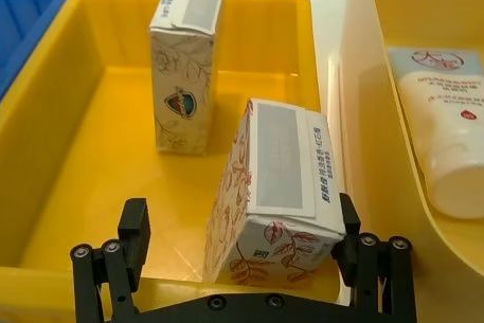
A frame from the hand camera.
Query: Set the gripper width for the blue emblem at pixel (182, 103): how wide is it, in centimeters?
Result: About 1.7 centimeters.
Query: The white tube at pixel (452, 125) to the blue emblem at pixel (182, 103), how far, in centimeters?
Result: About 16.0 centimeters.
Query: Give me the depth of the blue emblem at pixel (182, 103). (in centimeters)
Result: About 24.1 centimeters.
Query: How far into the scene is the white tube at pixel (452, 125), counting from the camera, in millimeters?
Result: About 244 millimeters.
